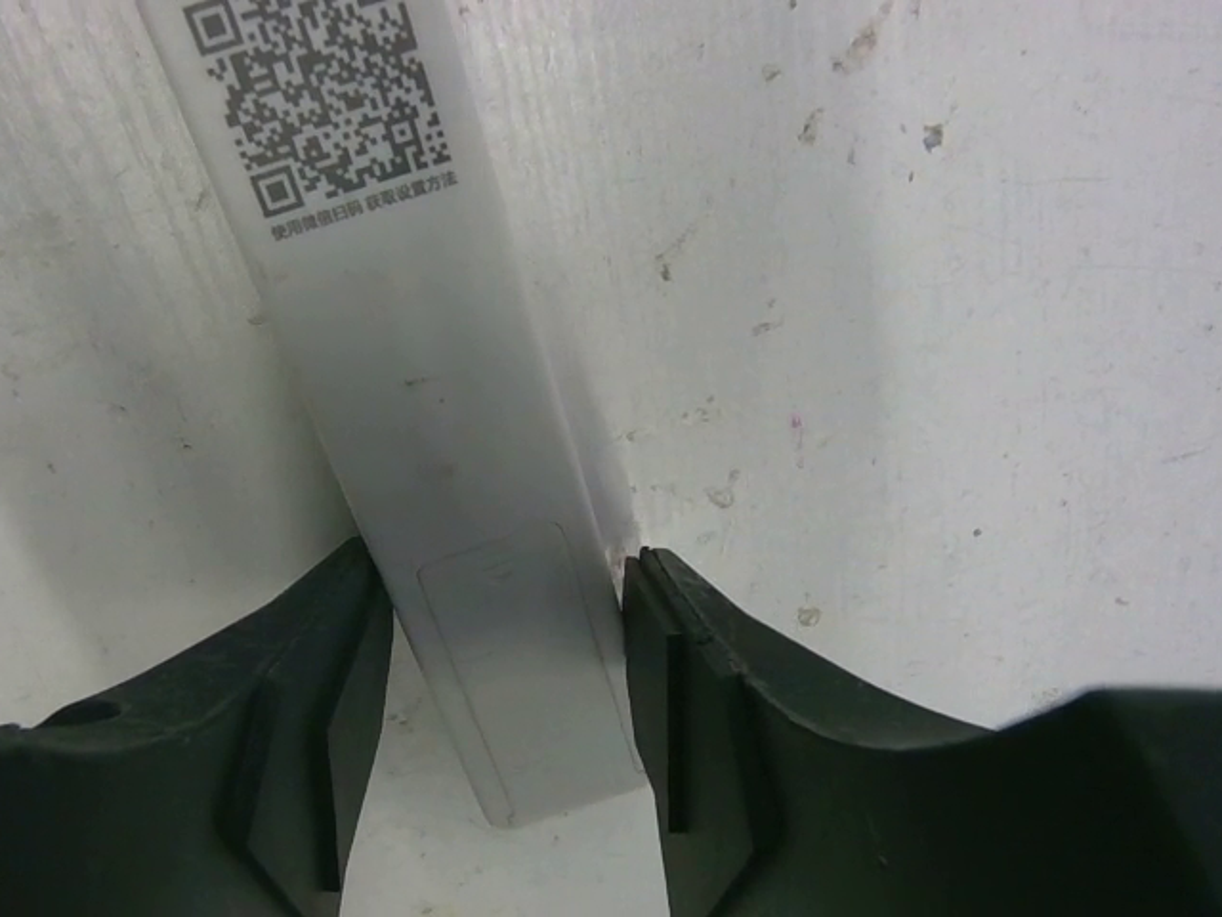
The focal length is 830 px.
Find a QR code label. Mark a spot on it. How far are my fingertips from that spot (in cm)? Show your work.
Where the fingertips would meet: pixel (505, 559), depth ≈ 14.9 cm
QR code label: pixel (317, 71), depth ≈ 10.0 cm
Forward = object depth - fingertip depth = 10.0 - 14.9 = -4.9 cm
Right of the fingertips ≈ -2.2 cm
Down from the fingertips ≈ -6.5 cm
Total distance = sqrt(forward^2 + right^2 + down^2) = sqrt((-4.9)^2 + (-2.2)^2 + (-6.5)^2) = 8.4 cm
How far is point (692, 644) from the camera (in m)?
0.096
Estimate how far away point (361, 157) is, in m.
0.105
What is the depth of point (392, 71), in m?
0.102
